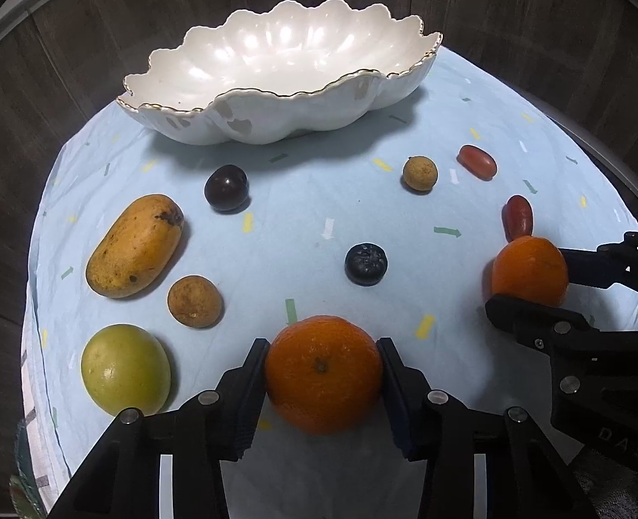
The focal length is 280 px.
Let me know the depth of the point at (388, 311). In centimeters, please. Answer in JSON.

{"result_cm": 12.9}

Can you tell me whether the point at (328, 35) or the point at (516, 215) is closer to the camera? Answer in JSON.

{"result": "point at (516, 215)"}

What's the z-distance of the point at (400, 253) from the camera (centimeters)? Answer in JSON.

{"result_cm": 14.3}

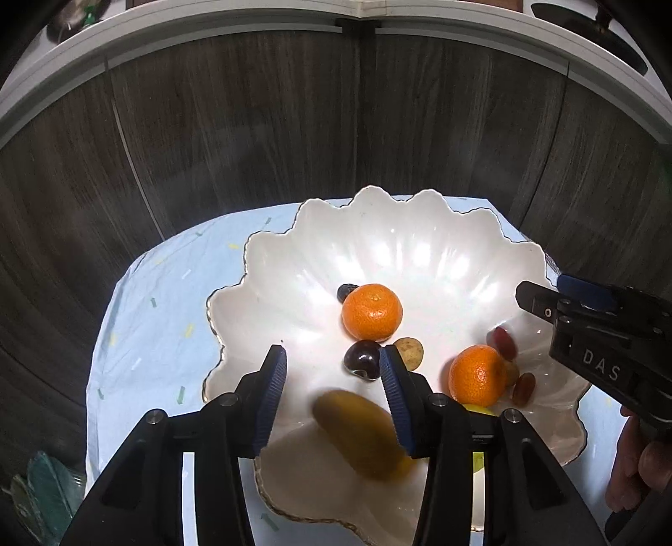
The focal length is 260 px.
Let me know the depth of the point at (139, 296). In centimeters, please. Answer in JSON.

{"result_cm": 23.0}

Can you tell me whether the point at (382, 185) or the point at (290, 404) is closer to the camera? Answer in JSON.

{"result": "point at (290, 404)"}

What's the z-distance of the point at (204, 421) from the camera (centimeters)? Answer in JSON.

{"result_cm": 6.1}

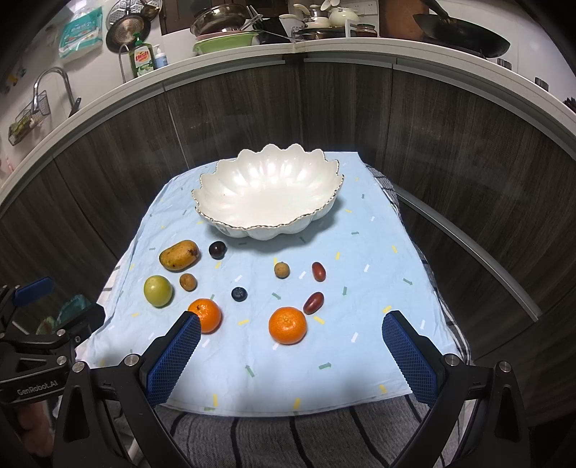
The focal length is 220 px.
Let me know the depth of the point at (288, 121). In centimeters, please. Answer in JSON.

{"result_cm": 71.5}

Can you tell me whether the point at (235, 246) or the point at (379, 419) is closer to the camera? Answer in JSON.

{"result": "point at (379, 419)"}

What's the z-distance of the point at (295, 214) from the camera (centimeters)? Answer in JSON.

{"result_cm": 40.5}

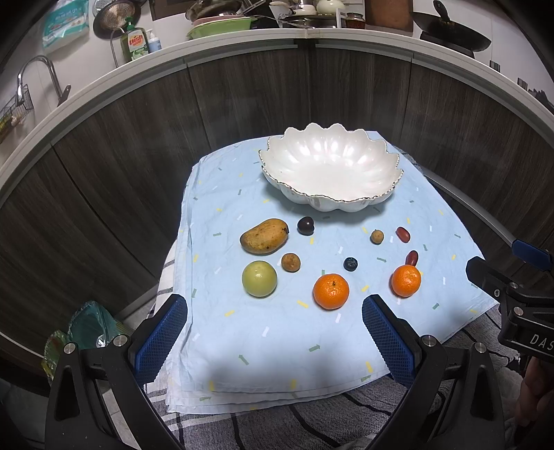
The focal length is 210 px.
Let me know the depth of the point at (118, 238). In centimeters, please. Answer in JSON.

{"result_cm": 53.0}

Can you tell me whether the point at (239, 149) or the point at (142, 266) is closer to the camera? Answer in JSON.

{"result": "point at (239, 149)"}

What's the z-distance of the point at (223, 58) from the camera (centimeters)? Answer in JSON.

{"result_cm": 42.4}

